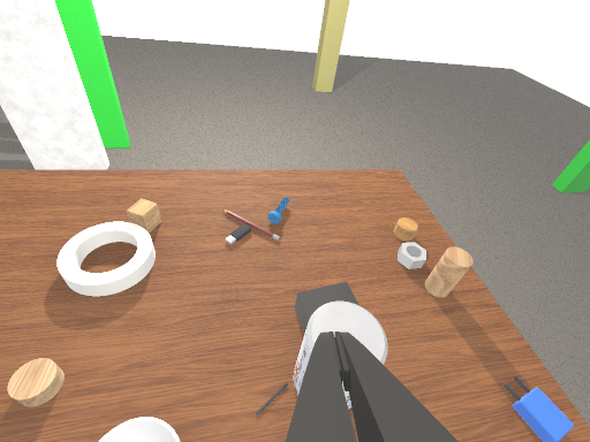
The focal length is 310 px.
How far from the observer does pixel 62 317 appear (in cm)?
36.6

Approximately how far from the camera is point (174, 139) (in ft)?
7.174

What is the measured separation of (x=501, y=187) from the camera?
2.247 m

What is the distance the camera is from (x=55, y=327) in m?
0.356

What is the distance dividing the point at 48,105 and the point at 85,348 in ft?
5.671

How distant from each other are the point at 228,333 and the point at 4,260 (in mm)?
323

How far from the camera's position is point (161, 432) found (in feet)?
0.937

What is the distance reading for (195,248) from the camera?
46.7 centimetres

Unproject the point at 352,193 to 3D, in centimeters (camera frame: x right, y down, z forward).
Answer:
(11.4, -5.4, 61.6)

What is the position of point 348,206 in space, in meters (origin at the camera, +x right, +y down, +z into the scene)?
(0.102, -0.027, 0.585)

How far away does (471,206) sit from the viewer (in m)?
2.020

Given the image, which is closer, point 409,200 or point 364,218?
point 364,218

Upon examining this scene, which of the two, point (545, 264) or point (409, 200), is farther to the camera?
point (545, 264)

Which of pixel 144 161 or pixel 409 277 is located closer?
pixel 409 277

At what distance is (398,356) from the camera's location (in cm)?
38.0

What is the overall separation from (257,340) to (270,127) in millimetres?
2321

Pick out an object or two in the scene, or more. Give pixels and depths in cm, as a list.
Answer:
- nut (414,251): 50.4 cm
- charger (541,413): 33.1 cm
- USB stick (239,234): 48.6 cm
- cylinder (36,382): 29.6 cm

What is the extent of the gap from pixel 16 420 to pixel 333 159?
2133mm
